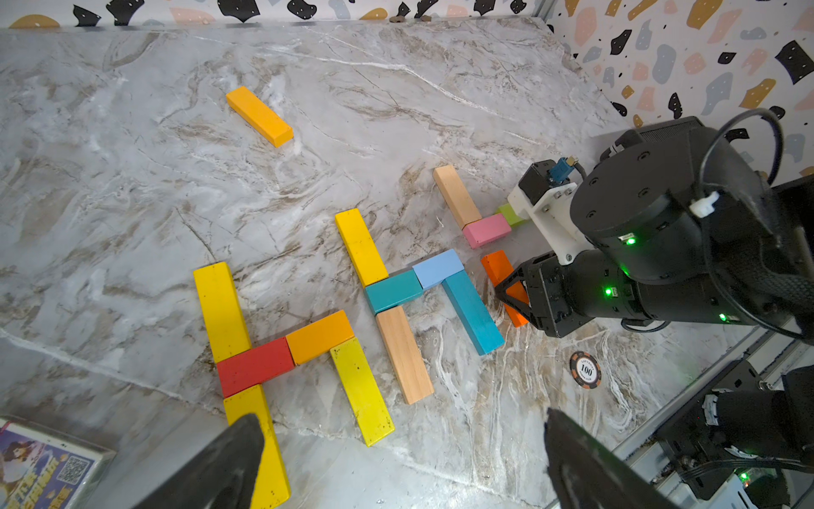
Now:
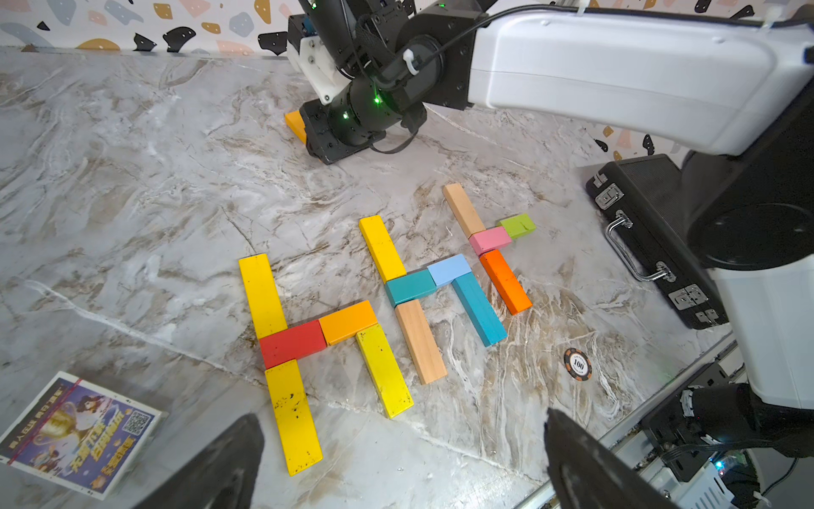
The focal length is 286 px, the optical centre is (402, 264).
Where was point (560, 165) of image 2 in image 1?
[571, 136]
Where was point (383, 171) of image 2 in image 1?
[364, 154]
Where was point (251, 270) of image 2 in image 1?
[207, 282]
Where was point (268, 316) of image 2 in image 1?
[226, 336]
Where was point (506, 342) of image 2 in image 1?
[504, 349]
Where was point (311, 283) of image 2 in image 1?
[279, 292]
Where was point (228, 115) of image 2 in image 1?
[183, 98]
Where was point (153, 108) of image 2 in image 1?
[96, 95]
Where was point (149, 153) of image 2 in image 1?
[92, 149]
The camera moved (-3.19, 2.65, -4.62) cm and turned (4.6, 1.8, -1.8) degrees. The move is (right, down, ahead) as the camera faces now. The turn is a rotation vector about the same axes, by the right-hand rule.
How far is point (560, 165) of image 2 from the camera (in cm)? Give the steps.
Same point in image 1: (571, 136)
Lens distortion: small
Without the rotation = (571, 136) rotated by (-4.6, -1.8, 1.8) degrees = (558, 170)
Parallax in y = 170 - 165 = 5 px, too small to triangulate
Estimated depth ≈ 58.7 cm
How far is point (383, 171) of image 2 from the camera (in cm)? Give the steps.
Same point in image 1: (364, 154)
Lens distortion: small
Without the rotation = (364, 154) rotated by (-4.6, -1.8, 1.8) degrees = (359, 178)
Parallax in x = 359 - 383 = -24 px
Pixels from centre = 359 - 402 = -43 px
Depth = (focal length · move right - pixels from centre · move ahead) / parallax = (286 · (-3.19) - (-43) · (-4.62)) / (-24) = (-912.34 - 198.66) / (-24) = -1111 / (-24) = 46.3 cm
